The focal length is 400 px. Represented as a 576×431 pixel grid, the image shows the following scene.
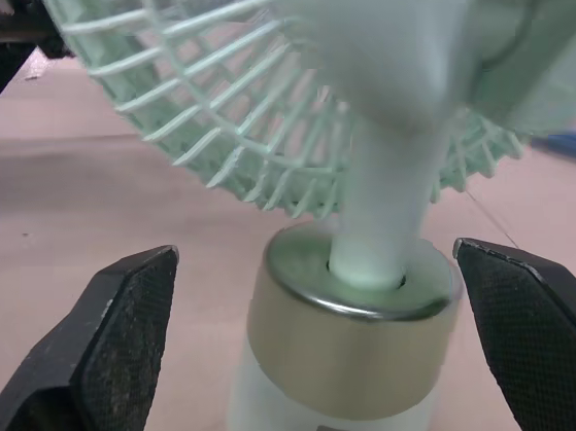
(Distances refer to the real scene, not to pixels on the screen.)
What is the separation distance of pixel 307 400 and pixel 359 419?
0.015 metres

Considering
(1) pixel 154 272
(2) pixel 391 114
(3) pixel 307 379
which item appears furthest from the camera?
(3) pixel 307 379

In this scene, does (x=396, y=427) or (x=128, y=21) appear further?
(x=396, y=427)

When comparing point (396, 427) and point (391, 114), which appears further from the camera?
point (396, 427)

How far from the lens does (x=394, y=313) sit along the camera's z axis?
3.82 inches

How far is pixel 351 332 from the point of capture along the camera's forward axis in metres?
0.099

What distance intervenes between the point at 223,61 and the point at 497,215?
0.927 ft

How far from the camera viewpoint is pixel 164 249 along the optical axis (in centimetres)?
9.4

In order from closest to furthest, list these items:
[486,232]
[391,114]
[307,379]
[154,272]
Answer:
[391,114] < [154,272] < [307,379] < [486,232]

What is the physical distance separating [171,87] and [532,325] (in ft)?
0.257

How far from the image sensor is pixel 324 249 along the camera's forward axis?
10.8cm

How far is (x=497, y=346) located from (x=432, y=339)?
2.4cm

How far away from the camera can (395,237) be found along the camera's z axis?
0.095 metres

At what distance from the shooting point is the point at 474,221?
0.290 meters

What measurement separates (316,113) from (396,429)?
0.311 ft

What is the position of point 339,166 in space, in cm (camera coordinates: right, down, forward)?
(1.1, -1.0, 8.4)

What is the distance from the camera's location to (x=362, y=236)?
97mm

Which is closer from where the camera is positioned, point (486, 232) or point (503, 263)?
point (503, 263)

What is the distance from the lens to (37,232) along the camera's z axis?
244 millimetres

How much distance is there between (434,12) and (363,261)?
6.1 cm

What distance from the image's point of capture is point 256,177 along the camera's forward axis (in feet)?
0.308

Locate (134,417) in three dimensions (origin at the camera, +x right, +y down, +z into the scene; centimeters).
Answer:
(-2.7, 3.5, 6.9)

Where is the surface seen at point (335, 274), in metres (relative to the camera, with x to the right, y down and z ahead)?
(0.013, 0.016, 0.107)
